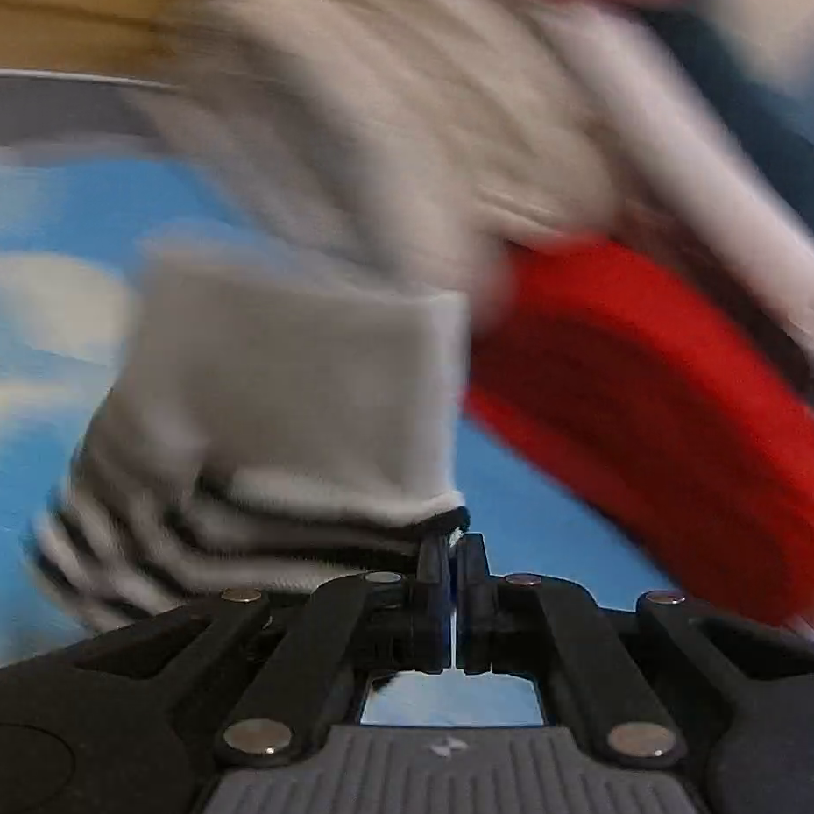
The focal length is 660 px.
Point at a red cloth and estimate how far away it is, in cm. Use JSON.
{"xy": [614, 378], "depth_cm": 69.6}
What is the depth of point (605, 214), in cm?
75.0
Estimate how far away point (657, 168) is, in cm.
72.4
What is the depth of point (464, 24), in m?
0.691
